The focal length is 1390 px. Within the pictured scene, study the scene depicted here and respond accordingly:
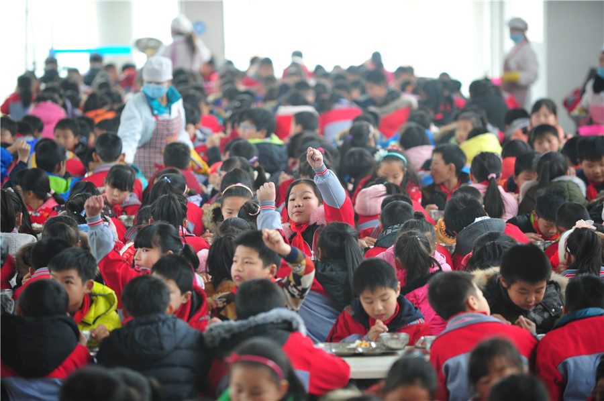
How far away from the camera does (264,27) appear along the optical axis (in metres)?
31.3

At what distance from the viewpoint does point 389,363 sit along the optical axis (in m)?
4.81

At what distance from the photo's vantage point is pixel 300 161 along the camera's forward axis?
1018 cm

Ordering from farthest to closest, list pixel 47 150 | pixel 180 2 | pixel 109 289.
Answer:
pixel 180 2, pixel 47 150, pixel 109 289

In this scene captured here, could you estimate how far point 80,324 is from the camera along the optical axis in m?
5.59

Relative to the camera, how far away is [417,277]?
598 cm

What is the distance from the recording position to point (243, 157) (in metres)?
10.1

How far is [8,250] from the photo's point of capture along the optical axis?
6.59 m

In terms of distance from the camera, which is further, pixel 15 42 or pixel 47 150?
pixel 15 42

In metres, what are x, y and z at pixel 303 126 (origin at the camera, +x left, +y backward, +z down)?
(-0.02, -13.70, -0.73)

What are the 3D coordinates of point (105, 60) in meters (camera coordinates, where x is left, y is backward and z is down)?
(4.30, -30.33, -3.06)

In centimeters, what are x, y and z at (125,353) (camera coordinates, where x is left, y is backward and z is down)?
(57, -450, 50)

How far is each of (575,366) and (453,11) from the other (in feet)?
87.8

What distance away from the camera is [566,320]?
16.0ft

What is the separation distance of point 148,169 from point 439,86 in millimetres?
7412

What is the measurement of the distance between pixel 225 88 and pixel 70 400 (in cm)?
1675

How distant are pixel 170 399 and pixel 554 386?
131 centimetres

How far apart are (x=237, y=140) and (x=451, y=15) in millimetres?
20422

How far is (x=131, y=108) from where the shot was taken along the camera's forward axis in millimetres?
11086

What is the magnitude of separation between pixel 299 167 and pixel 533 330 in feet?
15.9

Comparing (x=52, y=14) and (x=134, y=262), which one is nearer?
(x=134, y=262)

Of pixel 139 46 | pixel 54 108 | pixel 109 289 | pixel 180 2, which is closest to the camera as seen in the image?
pixel 109 289

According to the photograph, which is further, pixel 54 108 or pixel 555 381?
pixel 54 108
